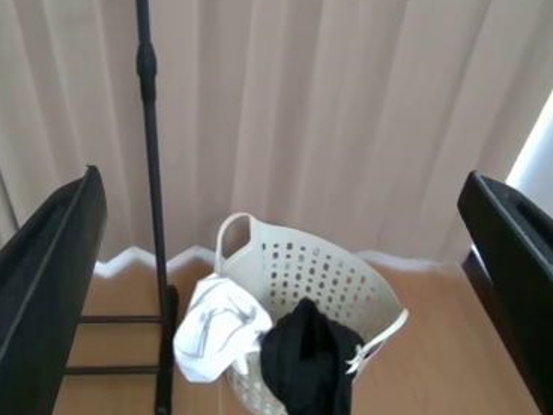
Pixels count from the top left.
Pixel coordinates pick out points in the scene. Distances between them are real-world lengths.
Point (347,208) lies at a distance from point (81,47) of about 0.85 metres.
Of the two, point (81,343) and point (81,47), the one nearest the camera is point (81,47).
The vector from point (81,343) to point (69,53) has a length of 0.76 metres.
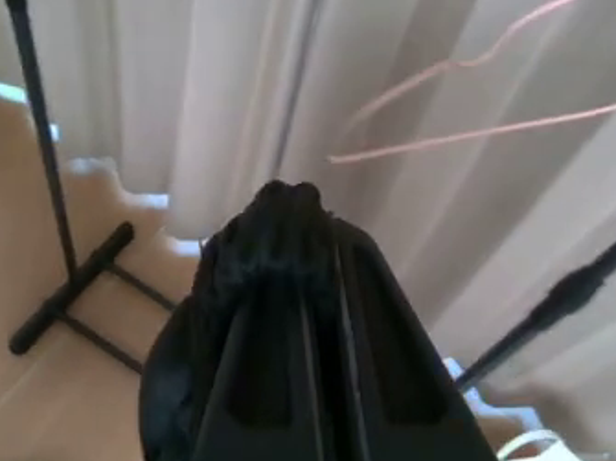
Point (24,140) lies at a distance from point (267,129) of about 0.89 metres.
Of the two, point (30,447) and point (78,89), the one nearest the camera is point (30,447).
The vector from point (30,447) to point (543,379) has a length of 1.04 metres.
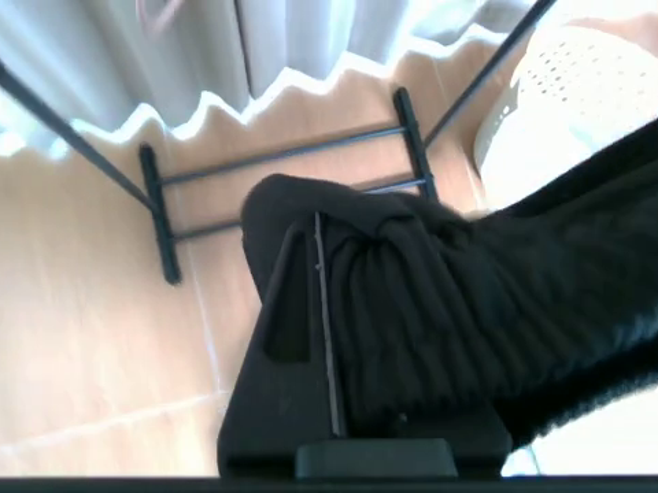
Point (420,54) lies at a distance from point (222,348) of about 1.04 metres.
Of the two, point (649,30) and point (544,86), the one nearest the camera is point (544,86).
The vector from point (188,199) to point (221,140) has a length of 0.20 metres.
